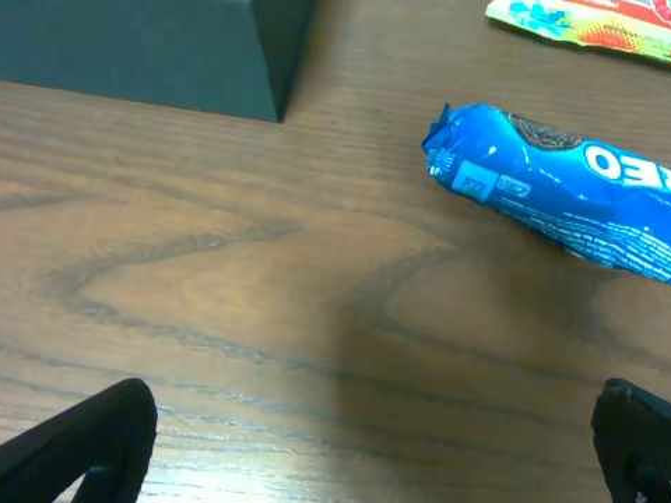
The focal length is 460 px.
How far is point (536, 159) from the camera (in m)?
0.195
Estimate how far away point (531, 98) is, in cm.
25.8
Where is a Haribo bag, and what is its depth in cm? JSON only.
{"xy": [615, 21], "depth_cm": 25.4}
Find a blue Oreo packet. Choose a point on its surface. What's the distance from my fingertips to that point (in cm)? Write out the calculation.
Where the fingertips would meet: pixel (370, 416), depth ≈ 9.5 cm
Blue Oreo packet: pixel (628, 203), depth ≈ 19.1 cm
Ahead = object depth - fingertip depth = 19.1 - 9.5 = 9.6 cm
Right of the fingertips ≈ 10.9 cm
Down from the fingertips ≈ -5.4 cm
Straight-line distance = √(ahead² + right² + down²) = √(9.6² + 10.9² + (-5.4)²) = 15.5 cm
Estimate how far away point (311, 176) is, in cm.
23.3
